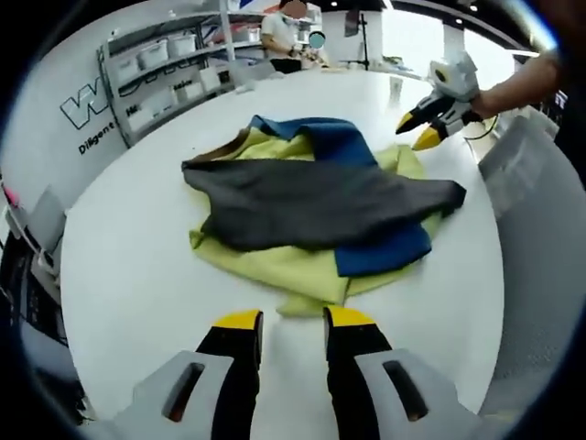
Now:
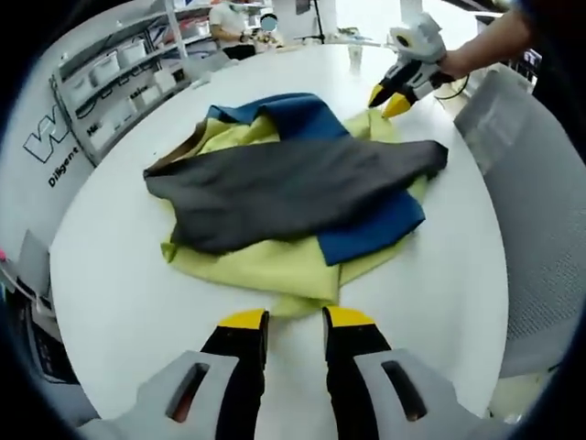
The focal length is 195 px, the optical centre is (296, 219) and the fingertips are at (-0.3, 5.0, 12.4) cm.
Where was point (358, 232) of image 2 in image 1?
[371, 252]
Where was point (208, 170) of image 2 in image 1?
[245, 175]
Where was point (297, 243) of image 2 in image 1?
[315, 253]
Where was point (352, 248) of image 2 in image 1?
[363, 265]
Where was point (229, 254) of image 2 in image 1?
[253, 252]
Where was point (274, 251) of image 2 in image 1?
[293, 256]
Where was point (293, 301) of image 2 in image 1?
[300, 300]
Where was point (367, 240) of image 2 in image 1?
[378, 261]
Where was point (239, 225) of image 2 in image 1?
[267, 229]
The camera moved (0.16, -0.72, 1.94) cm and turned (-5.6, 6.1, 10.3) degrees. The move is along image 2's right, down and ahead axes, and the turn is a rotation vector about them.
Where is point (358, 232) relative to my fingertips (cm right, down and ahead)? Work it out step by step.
Match in image 1: (371, 252)
Lens distortion: too large to triangulate
Estimated depth ≈ 14.5 cm
Right of the camera ≈ 4.8 cm
Down from the camera ≈ 1.0 cm
Offset = (right, down, depth) - fingertips = (4.8, 1.0, 14.5) - (-0.3, 5.0, 12.4) = (5.1, -4.0, 2.1) cm
Would the fingertips close on that exact spot? no
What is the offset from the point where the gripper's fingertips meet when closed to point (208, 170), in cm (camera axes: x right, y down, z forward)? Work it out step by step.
Match in image 1: (245, 175)
Lens distortion: small
Without the rotation = (245, 175) rotated by (5.6, -6.1, -10.3) degrees = (211, 165)
Parallax in y = 165 - 170 = -5 px, too small to triangulate
Estimated depth ≈ 19.9 cm
Right of the camera ≈ -9.9 cm
Down from the camera ≈ -5.5 cm
Offset = (right, down, depth) - fingertips = (-9.9, -5.5, 19.9) - (-0.3, 5.0, 12.4) = (-9.6, -10.5, 7.5) cm
Would the fingertips close on that exact spot? no
